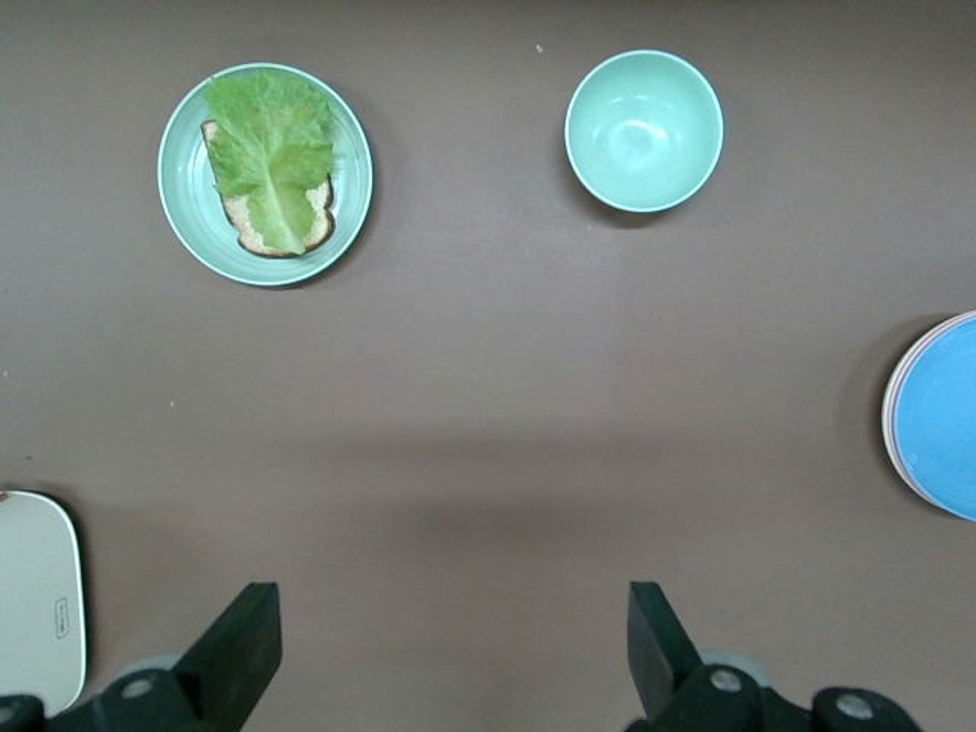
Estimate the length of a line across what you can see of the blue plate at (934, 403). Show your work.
Actual span ≈ 15.4 cm
Opposite edges: (933, 337), (933, 502)
Span in the image = 502 − 337 = 165 px
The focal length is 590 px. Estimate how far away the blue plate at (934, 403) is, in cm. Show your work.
Depth = focal length × actual span ÷ span in the image = 590 × 15.4 ÷ 165 = 55.1 cm
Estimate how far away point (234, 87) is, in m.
0.534
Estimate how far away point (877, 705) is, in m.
0.094
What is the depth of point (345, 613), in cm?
60.4
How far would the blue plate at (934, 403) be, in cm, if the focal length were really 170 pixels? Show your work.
Depth = focal length × actual span ÷ span in the image = 170 × 15.4 ÷ 165 = 15.9 cm
